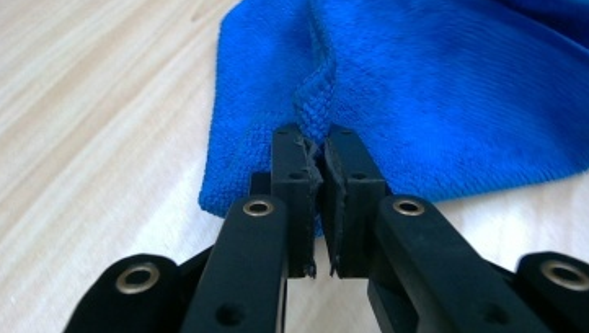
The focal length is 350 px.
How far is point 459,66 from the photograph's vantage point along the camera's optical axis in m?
0.163

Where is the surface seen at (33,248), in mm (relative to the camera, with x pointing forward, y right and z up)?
(145, -110, -35)

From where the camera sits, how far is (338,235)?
0.083 meters

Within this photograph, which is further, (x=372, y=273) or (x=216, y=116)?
(x=216, y=116)

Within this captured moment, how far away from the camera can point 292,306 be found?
128 millimetres

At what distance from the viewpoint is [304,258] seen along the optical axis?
0.284ft

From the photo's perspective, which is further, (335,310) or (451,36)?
(451,36)

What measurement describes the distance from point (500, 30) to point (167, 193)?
0.172 m

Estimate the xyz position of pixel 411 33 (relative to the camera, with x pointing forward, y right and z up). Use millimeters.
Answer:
(172, 57, 65)

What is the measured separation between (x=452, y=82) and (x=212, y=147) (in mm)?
111

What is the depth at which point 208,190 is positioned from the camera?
13.7cm

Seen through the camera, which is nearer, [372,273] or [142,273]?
[142,273]

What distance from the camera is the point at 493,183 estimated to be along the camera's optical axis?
132 millimetres

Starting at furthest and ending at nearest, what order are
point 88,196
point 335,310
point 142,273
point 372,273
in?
1. point 88,196
2. point 335,310
3. point 372,273
4. point 142,273

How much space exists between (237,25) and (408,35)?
0.088 metres

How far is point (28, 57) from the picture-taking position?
20.0 centimetres

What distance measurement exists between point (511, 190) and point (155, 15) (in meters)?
0.208

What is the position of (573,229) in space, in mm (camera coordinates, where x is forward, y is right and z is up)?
(135, 106, -24)

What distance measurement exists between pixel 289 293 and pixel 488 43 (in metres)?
0.144

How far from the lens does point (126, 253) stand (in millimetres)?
141

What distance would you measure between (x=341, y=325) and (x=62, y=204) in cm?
12.9

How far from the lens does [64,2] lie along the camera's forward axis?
222 millimetres

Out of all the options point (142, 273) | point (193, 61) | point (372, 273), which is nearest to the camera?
point (142, 273)
